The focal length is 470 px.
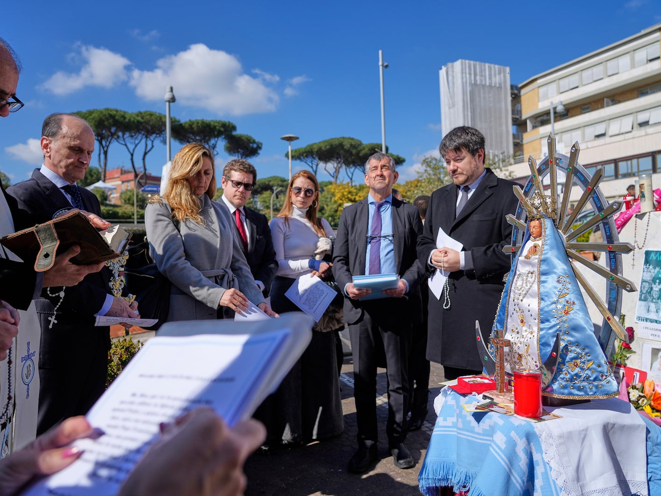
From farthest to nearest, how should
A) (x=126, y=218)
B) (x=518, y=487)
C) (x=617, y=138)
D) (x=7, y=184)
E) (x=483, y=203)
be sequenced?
(x=7, y=184)
(x=617, y=138)
(x=126, y=218)
(x=483, y=203)
(x=518, y=487)

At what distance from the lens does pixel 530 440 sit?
1.93 m

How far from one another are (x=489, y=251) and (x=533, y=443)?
1247 millimetres

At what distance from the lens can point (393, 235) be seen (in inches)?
147

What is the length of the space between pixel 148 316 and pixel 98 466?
2.59 m

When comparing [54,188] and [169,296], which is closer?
[54,188]

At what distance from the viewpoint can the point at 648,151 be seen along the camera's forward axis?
3124 cm

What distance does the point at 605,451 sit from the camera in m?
1.96

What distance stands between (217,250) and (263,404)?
4.80 ft

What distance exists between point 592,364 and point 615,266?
1.81 feet

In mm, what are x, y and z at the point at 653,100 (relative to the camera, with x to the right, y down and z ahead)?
(23630, -10775, 35270)

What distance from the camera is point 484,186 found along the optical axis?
3138 mm

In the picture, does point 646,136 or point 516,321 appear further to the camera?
point 646,136

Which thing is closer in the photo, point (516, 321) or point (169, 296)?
point (516, 321)

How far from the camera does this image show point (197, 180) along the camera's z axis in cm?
322

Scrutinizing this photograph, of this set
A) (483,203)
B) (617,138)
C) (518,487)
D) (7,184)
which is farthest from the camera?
(7,184)

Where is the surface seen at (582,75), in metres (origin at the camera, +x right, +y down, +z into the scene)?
(21.59, -14.78, 41.11)

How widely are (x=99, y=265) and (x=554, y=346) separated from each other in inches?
77.8

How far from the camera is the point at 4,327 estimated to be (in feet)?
4.22

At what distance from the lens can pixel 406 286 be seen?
3465mm

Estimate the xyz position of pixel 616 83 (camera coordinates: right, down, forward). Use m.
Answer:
(22.60, -13.01, 38.02)

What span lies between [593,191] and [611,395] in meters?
0.97

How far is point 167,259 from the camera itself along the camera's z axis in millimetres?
3002
